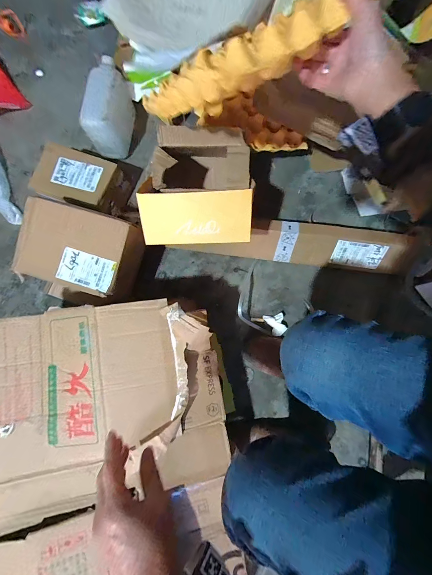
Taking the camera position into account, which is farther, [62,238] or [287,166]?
[287,166]

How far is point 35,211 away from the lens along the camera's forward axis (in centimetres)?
58.1

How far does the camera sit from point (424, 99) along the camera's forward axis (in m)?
0.283

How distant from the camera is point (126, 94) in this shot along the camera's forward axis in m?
0.802

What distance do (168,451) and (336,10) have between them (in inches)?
28.35

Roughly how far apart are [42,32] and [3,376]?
4.326 feet

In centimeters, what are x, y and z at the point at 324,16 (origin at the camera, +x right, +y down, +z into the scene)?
(13.1, -32.8, 30.5)

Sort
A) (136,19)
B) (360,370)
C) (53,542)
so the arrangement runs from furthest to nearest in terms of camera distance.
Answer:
(136,19) > (53,542) > (360,370)

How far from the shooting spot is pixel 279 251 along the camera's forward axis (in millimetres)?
733

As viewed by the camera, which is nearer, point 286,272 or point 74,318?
point 74,318

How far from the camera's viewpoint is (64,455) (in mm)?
498

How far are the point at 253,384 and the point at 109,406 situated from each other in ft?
1.197

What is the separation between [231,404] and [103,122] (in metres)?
0.855

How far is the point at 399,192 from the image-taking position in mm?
316

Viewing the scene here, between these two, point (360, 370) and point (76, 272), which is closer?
point (360, 370)

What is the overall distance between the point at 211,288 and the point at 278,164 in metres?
0.457

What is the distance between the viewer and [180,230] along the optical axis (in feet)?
1.702

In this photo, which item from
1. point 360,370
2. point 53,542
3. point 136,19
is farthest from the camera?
point 136,19

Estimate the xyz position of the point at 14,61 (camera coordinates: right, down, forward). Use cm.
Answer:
(-76.3, -85.6, 95.8)

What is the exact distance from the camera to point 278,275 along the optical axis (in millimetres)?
757

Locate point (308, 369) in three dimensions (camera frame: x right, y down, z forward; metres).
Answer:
(0.104, 0.092, 0.284)

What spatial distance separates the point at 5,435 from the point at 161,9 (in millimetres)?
1113

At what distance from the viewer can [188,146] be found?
56.6cm
